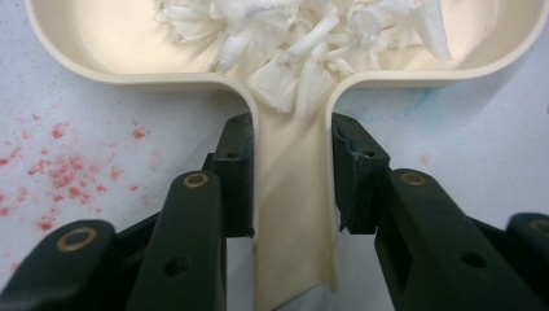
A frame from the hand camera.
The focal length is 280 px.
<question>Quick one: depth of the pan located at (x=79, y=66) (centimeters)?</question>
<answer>8.9 cm</answer>
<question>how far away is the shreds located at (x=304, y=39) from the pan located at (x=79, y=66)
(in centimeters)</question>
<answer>7.5 cm</answer>
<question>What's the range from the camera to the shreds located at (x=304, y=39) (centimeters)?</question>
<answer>9.8 cm</answer>
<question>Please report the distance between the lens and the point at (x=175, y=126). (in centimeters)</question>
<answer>11.2 cm</answer>
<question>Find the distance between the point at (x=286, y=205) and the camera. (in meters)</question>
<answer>0.099 m</answer>
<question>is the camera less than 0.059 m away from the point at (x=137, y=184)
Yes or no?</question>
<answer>no</answer>
